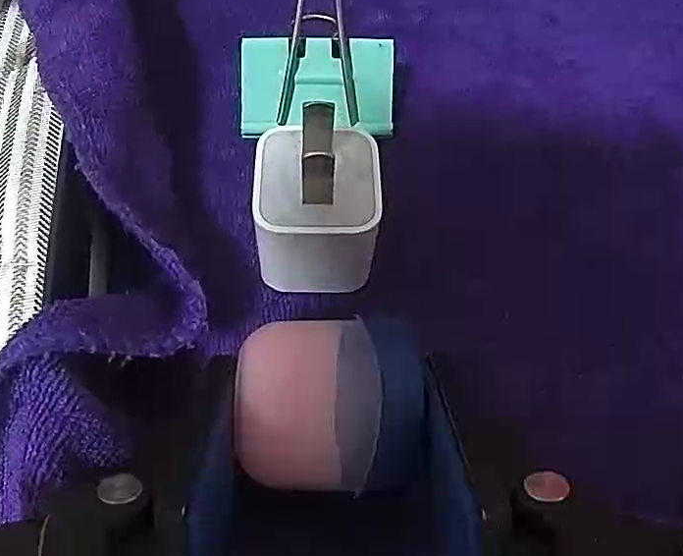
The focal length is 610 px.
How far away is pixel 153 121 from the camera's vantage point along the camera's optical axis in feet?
0.445

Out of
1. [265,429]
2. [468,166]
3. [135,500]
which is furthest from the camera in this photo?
[468,166]

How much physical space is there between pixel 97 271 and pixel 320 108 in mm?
54

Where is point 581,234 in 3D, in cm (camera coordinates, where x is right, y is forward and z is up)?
(6.4, 15.0, 1.1)

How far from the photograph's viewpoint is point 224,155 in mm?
153

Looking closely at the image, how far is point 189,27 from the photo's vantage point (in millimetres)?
167

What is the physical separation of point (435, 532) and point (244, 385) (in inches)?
1.94

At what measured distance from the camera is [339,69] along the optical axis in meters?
0.151

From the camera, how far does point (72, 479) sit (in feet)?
0.289

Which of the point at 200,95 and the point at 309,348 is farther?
the point at 200,95

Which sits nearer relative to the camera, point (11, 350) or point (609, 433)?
point (11, 350)

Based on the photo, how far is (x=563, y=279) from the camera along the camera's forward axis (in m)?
0.144

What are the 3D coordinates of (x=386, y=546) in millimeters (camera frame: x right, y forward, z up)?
(9, 113, -54)

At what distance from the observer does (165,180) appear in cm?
13.1

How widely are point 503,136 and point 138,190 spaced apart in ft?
0.332

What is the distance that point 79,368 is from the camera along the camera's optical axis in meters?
0.096

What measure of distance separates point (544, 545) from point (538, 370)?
6.4 centimetres

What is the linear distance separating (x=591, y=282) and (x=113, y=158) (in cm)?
11.8

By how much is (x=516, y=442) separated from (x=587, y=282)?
0.221 feet

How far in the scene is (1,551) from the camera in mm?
69

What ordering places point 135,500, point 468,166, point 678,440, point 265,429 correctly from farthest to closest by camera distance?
point 468,166 → point 678,440 → point 265,429 → point 135,500

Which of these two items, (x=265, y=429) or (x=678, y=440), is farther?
(x=678, y=440)

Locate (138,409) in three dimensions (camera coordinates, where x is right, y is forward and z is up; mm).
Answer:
(-38, 108, -25)
